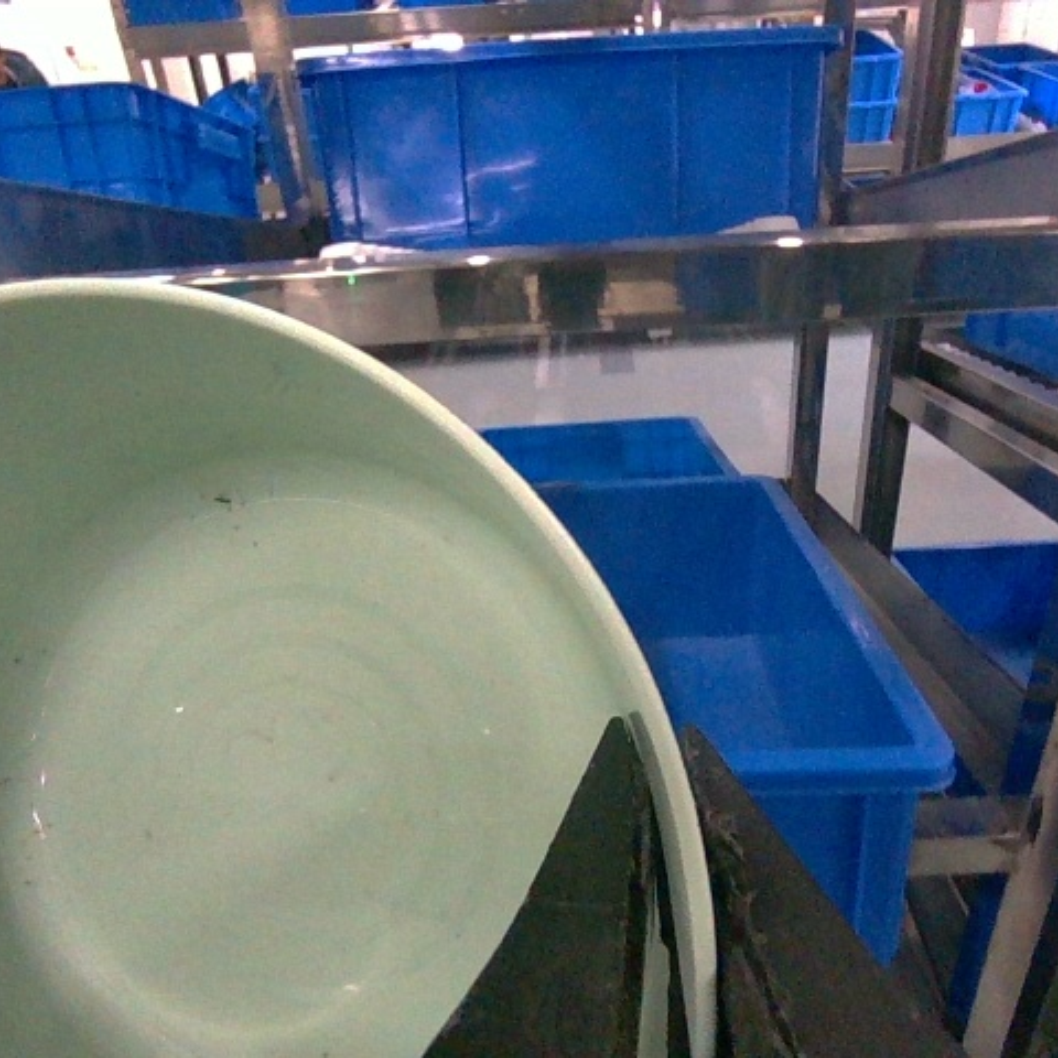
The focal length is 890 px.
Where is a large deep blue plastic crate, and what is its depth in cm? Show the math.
Pixel: (660, 133)
Edges: (321, 155), (816, 127)
Apparent size = sqrt((816 - 321)^2 + (155 - 127)^2) = 496 px
Physical size ≈ 46.3 cm
Depth = focal length * physical size / apparent size = 890 * 46.3 / 496 = 83.1 cm
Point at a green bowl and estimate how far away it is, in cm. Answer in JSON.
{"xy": [239, 677], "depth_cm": 11.9}
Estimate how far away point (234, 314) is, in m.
0.08
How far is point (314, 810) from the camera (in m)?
0.12
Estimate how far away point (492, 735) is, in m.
0.11
